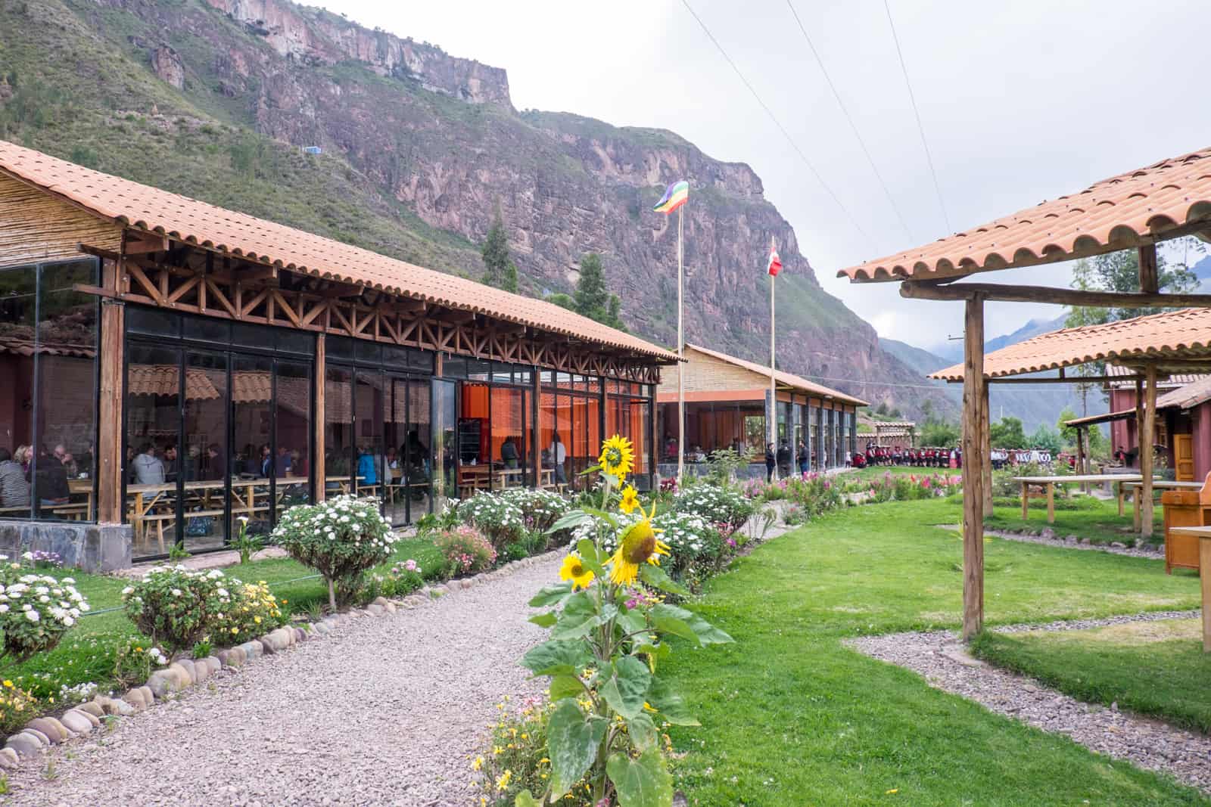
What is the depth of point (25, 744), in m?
3.691
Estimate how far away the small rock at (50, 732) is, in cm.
384.8
